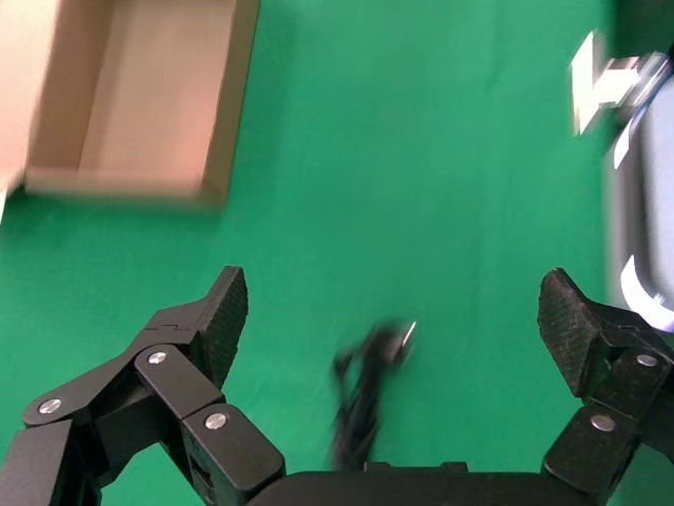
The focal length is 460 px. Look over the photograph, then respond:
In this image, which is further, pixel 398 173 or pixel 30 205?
pixel 30 205

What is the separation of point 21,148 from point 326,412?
1.184 ft

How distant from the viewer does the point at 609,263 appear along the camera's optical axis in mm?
329

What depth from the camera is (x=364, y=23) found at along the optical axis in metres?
0.414

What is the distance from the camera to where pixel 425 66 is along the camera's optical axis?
38.3cm

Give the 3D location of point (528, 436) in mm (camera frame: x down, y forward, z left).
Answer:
(136, 327, -141)

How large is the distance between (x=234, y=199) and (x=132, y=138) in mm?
125

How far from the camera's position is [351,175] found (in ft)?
1.266

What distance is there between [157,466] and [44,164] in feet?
0.927

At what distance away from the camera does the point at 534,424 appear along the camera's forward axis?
327mm

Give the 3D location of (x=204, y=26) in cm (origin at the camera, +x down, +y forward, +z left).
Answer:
(-21.9, 45.2, 12.7)

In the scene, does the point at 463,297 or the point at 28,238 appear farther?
the point at 28,238

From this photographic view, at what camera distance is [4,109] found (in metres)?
0.454

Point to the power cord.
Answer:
[365,390]

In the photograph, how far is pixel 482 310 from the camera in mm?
345

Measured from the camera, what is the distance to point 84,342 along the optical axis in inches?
16.52

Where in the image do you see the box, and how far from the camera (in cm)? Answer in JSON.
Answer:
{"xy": [129, 95], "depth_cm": 44.9}

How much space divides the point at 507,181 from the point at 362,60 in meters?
0.168
